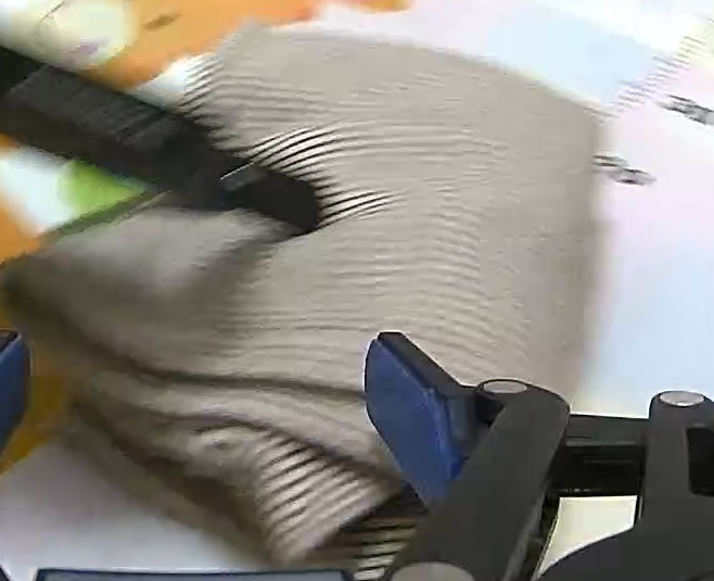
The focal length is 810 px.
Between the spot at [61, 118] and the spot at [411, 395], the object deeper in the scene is the spot at [61, 118].
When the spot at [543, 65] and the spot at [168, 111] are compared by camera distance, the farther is the spot at [543, 65].
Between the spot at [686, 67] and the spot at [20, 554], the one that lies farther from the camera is the spot at [686, 67].
